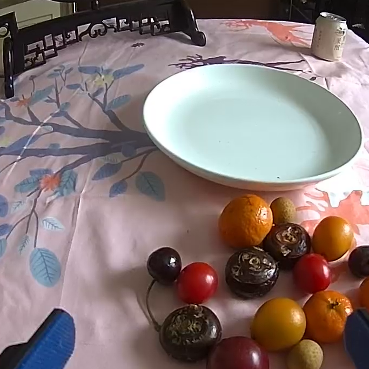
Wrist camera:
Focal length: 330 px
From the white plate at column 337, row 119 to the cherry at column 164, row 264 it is 293mm.
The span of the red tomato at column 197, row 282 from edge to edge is 32mm.
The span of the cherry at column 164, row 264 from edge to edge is 26mm.
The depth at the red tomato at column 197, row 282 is 232mm.
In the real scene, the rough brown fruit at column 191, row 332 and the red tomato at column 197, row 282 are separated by 38mm, point to point.
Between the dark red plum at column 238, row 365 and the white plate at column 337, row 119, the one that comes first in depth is the dark red plum.
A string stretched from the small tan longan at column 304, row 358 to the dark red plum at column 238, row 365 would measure 48mm.
